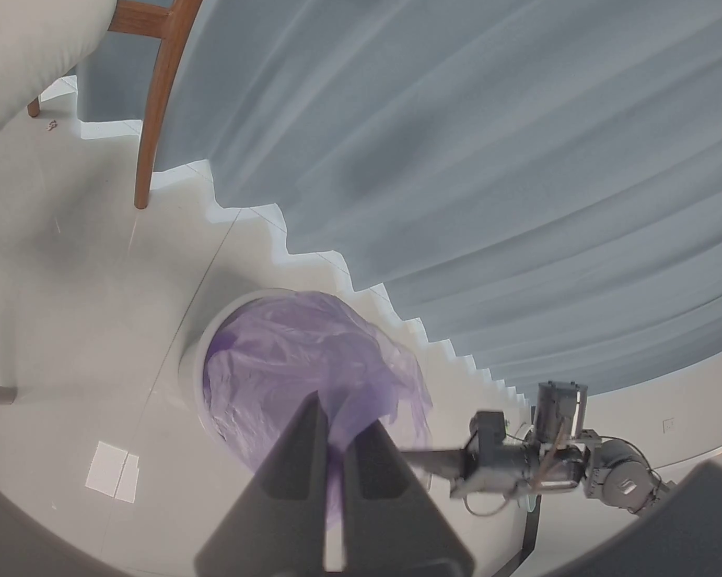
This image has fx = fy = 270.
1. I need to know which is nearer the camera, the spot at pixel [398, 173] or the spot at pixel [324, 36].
the spot at pixel [324, 36]
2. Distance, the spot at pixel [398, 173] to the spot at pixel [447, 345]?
34.3in
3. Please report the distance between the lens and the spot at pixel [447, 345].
43.9in
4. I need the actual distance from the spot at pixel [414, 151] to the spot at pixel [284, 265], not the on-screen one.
16.2in
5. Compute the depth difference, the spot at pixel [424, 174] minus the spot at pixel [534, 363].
-28.7in
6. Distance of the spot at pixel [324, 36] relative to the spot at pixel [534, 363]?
54.4in
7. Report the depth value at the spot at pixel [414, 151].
15.5in
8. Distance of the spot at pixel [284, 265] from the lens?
25.7in
